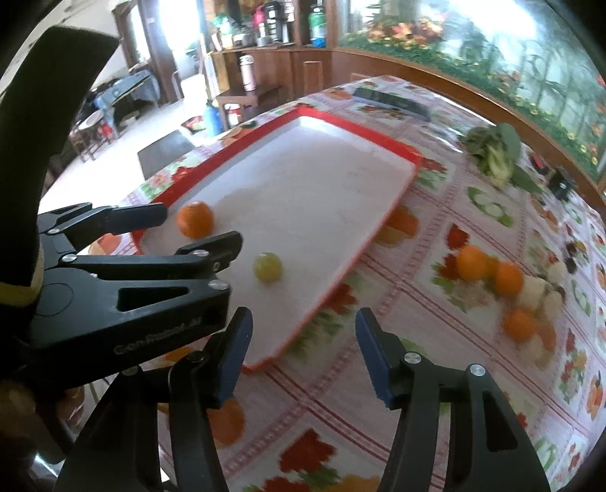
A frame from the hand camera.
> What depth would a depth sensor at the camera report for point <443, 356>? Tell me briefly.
Estimated at 0.150 m.
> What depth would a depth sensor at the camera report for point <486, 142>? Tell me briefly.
Estimated at 0.263 m.
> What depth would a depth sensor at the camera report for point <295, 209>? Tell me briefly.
Estimated at 0.231 m.
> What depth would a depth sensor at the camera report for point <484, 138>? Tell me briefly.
Estimated at 0.270 m.
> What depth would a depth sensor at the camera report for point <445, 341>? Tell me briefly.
Estimated at 0.156 m.
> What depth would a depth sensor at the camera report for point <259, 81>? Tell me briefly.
Estimated at 1.280 m.
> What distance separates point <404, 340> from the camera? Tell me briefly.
Its depth is about 0.161 m.
